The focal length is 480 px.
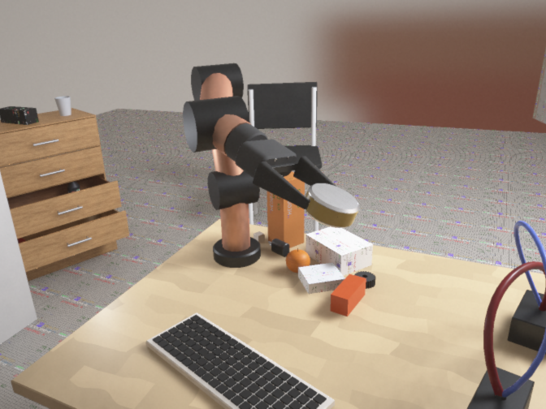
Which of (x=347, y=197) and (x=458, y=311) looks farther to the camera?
(x=458, y=311)

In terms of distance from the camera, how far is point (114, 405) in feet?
2.578

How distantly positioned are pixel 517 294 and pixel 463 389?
35.8 centimetres

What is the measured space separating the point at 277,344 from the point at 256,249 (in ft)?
1.105

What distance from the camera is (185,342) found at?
2.984 feet

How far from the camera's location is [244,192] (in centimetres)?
115.1

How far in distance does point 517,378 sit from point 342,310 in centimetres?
35.7

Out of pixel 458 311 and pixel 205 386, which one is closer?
pixel 205 386

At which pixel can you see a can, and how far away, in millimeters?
(331, 205), 722 millimeters

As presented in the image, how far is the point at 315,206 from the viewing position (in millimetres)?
731

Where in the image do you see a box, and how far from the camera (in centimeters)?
(339, 249), 116.6 centimeters

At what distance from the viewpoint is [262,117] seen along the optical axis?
2.943 m

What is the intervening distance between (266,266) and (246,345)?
326 millimetres

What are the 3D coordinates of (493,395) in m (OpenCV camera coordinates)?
(0.312, 0.272, 0.699)

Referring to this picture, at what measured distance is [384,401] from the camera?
0.798 m

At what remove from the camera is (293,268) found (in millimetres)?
1157

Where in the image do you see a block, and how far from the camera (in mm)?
[348, 294], 1013 mm

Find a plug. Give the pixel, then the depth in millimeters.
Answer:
(279,247), 1246 millimeters

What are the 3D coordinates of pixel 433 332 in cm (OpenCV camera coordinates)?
(31.6, 25.3, 96.4)

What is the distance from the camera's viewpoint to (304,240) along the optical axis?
1.328 m
